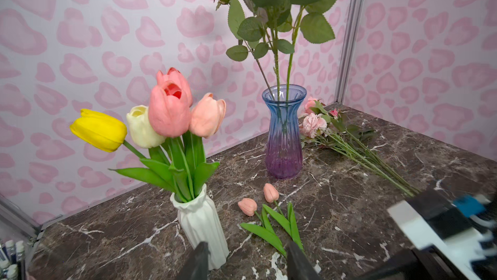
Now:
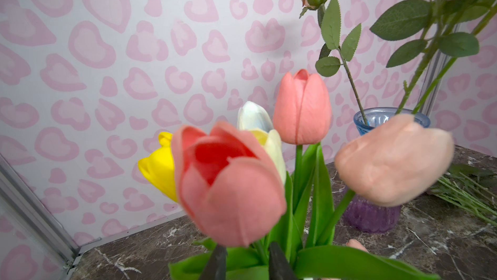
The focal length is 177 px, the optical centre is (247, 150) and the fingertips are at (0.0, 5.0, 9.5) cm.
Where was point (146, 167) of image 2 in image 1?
[74, 129]
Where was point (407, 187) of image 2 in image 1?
[209, 128]
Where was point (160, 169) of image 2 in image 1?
[85, 130]
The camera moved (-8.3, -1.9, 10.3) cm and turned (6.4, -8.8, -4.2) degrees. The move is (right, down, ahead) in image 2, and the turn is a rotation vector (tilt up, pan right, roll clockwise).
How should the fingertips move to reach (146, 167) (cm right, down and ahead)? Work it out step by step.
Same point in image 1: (74, 129)
Lens distortion: small, but non-square pixels can throw off triangulation
Depth by eye ≈ 9.1 cm
Right of the camera = (x - centre x) × depth / focal length = (146 - 247) × 9.1 / 177 = -5.2 cm
Down from the camera = (y - centre y) × depth / focal length = (167 - 150) × 9.1 / 177 = 0.9 cm
From the fingertips = (right, down, depth) - fingertips = (-5.2, 0.9, 9.1) - (0.0, 5.0, 9.5) = (-5.2, -4.1, -0.4) cm
Between the fingers? no
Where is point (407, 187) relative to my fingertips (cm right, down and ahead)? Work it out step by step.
Same point in image 1: (209, 128)
Lens distortion: small
Corrected for the turn = (209, 128) rotated by (-6.4, 8.8, 4.2) degrees = (238, 146)
Parallax in x = 238 - 407 = -169 px
Pixels from centre = 238 - 247 = -9 px
Depth = (focal length × move right - pixels from centre × move ahead) / parallax = (177 × (-8.3) - (-9) × 10.3) / (-169) = (-1469.1 - (-92.7)) / (-169) = -1376.4 / (-169) = 8.1 cm
Right of the camera = (x - centre x) × depth / focal length = (407 - 247) × 8.1 / 177 = 7.3 cm
Down from the camera = (y - centre y) × depth / focal length = (187 - 150) × 8.1 / 177 = 1.7 cm
From the fingertips = (right, down, depth) - fingertips = (7.3, 1.7, 8.1) - (0.0, 5.0, 9.5) = (7.3, -3.3, -1.4) cm
Between the fingers? no
